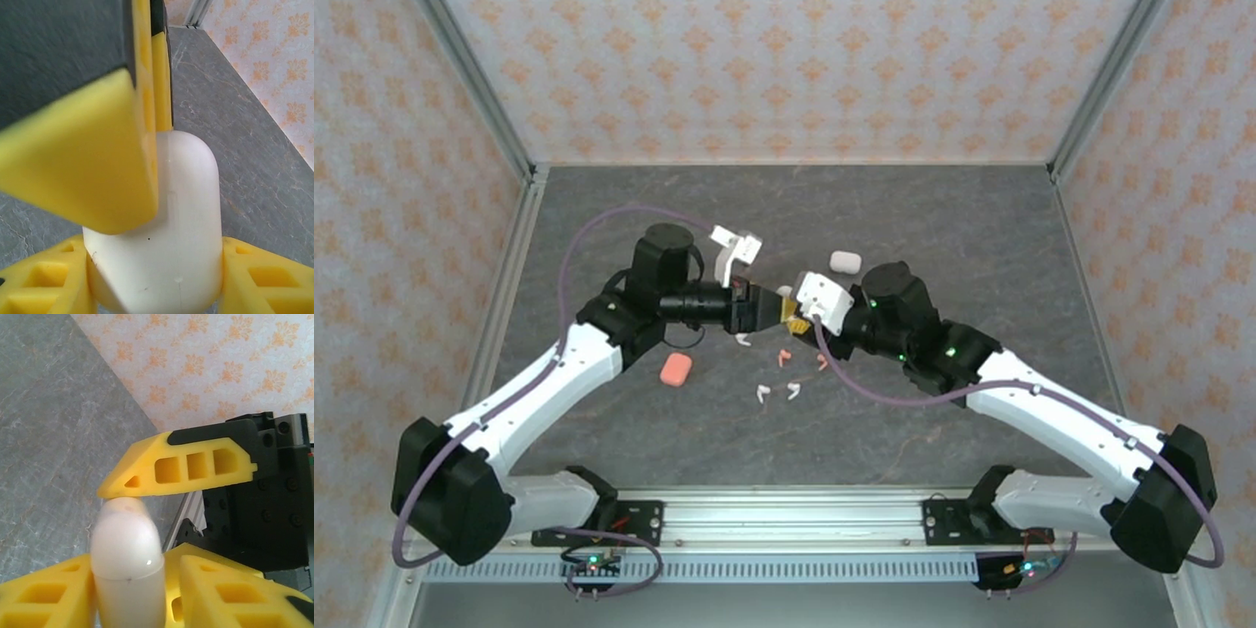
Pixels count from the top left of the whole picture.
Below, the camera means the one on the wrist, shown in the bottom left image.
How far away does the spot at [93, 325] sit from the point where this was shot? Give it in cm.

66.5

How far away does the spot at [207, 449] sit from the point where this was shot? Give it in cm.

10.7

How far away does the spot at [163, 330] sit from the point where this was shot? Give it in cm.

62.3

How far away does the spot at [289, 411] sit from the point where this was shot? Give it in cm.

63.2

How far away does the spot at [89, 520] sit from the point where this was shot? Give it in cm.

39.5

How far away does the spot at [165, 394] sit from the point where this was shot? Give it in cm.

69.8

